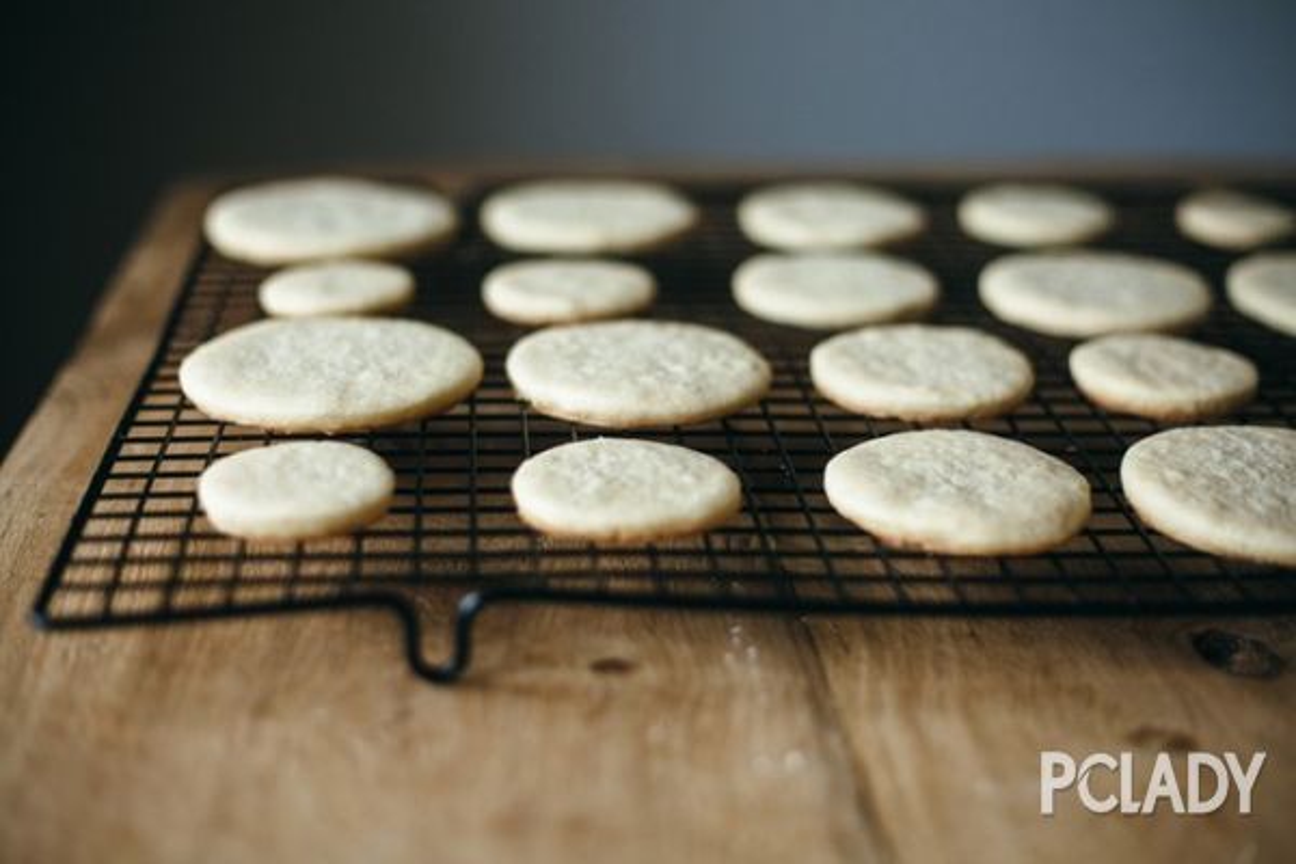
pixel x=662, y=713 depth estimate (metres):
0.424
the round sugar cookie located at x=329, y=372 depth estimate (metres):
0.518
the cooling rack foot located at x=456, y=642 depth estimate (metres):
0.425
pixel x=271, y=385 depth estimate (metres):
0.509
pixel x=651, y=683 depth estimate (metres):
0.432
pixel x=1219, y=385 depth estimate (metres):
0.534
